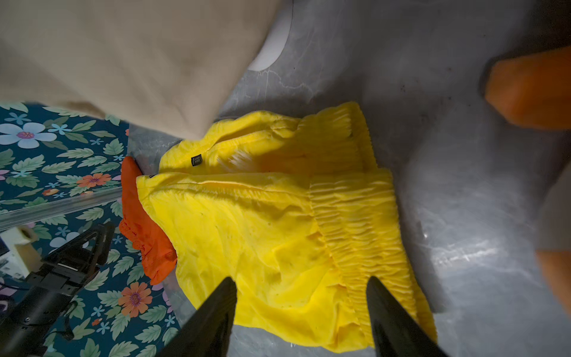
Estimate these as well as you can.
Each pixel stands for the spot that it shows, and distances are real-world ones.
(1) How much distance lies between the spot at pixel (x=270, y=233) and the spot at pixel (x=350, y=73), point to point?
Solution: The distance is about 130 mm.
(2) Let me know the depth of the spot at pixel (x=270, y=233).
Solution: Roughly 142 mm.
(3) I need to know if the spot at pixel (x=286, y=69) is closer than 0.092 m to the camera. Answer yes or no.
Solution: no
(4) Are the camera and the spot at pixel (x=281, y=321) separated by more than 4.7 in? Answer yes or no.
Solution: yes
